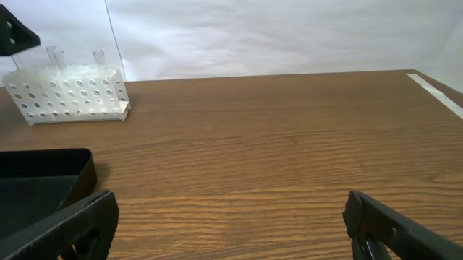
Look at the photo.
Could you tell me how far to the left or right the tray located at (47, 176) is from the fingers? 26.0 cm left
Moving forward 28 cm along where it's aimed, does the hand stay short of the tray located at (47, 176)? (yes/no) no
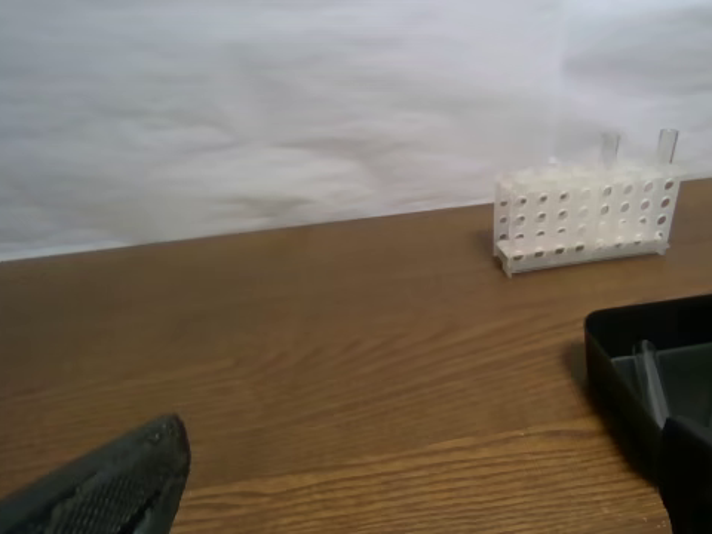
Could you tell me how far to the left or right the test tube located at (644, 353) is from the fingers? 15.7 cm right
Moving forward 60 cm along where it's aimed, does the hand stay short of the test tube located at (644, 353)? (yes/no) no
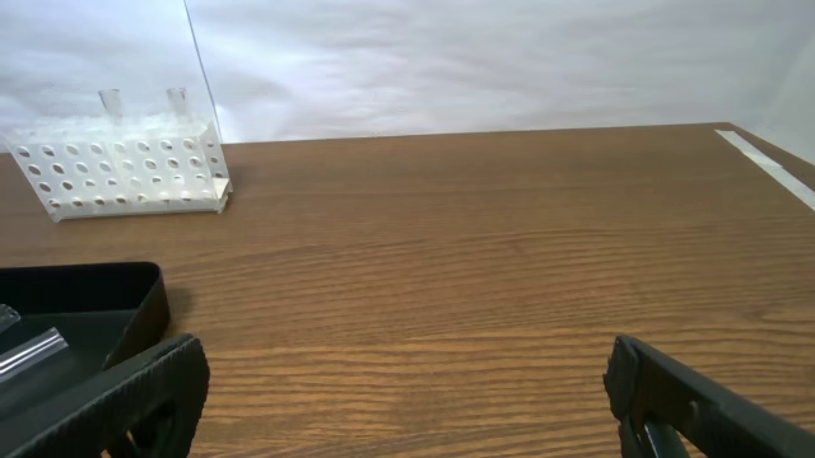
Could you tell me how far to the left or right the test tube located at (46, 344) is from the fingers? 26.2 cm left
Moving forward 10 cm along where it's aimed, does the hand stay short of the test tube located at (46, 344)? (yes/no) yes
